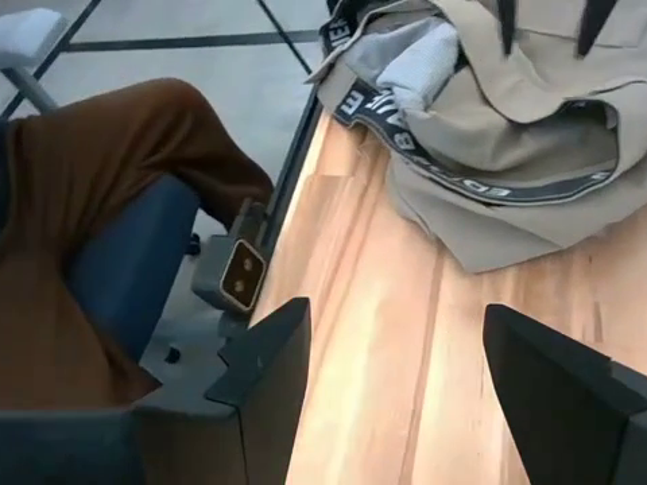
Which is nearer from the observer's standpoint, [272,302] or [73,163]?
[272,302]

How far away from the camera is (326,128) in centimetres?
42.4

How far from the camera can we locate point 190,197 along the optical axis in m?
0.747

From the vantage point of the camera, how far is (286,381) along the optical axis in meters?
0.083

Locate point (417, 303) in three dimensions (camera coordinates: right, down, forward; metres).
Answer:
(0.068, 0.044, 0.309)

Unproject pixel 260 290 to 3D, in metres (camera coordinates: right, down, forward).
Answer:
(-0.048, 0.038, 0.349)

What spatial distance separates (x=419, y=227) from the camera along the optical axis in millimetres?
341

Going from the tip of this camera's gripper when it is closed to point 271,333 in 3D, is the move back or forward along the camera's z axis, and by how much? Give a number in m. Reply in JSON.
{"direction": "back", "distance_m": 0.023}

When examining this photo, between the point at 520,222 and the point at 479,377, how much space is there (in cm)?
10.3

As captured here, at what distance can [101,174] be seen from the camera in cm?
67.7

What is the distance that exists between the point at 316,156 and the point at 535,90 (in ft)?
0.635

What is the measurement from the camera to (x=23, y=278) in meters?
0.626

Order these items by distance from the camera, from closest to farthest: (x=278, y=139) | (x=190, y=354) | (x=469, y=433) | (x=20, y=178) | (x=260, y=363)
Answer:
(x=260, y=363), (x=469, y=433), (x=20, y=178), (x=190, y=354), (x=278, y=139)

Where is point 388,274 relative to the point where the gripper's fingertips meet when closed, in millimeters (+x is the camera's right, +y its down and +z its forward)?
(30, 5, 220)

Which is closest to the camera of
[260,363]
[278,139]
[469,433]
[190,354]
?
[260,363]

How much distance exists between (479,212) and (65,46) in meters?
2.578

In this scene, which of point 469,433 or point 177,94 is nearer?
point 469,433

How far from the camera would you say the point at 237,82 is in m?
1.694

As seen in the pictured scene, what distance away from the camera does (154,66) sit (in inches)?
75.83

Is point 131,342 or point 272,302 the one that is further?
point 131,342

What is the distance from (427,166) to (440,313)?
0.104 m

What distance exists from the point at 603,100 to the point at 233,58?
1.751 m

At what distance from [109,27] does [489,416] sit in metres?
2.561

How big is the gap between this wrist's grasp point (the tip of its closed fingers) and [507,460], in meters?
0.194

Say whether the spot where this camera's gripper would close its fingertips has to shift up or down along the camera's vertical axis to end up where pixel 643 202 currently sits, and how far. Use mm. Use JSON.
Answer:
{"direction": "up", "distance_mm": 43}

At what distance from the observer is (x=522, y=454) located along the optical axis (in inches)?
3.32

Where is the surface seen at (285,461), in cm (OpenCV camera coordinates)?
(-0.7, 4.3, 8.6)
